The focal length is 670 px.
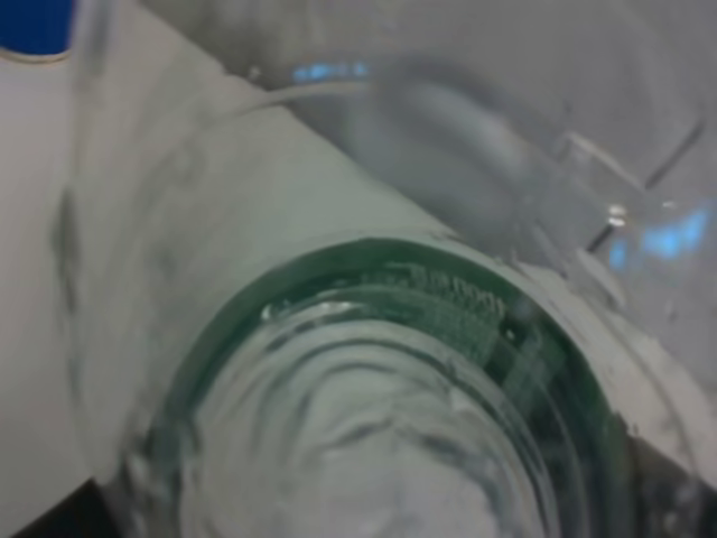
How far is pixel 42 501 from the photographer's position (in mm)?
262

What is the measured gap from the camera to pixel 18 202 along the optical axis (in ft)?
1.103

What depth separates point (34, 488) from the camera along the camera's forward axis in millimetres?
264

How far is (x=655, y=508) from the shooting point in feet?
0.265

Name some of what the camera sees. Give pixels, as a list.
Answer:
- bottle (381, 370)

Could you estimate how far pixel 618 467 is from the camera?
91 mm

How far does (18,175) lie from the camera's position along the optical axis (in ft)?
1.127
